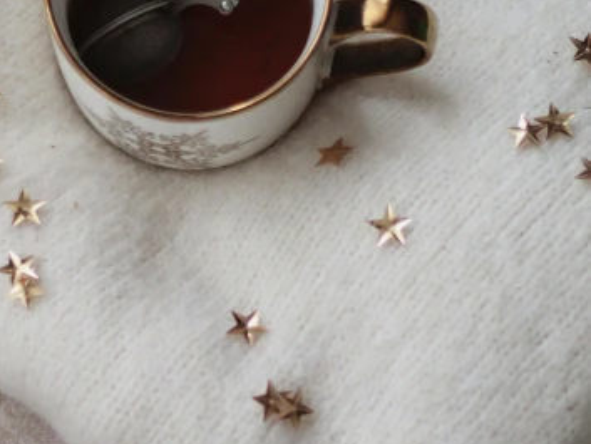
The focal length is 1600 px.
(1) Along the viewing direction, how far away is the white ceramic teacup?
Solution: 18.5 inches
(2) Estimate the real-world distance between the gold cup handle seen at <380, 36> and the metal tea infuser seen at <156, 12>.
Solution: 2.7 inches
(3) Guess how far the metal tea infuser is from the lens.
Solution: 19.1 inches
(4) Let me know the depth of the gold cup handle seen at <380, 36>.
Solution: 18.4 inches
